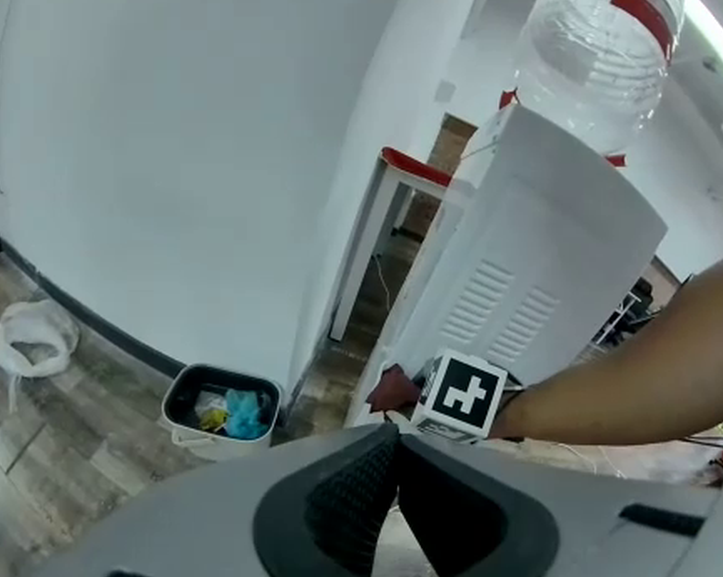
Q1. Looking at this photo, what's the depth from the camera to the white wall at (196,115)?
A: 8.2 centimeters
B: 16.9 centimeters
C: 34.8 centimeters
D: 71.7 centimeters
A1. C

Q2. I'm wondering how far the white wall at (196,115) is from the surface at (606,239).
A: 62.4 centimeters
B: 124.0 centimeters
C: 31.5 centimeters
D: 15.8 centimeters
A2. A

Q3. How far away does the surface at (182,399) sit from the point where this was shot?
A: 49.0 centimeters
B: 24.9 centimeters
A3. A

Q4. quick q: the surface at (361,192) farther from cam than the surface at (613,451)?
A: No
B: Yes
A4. A

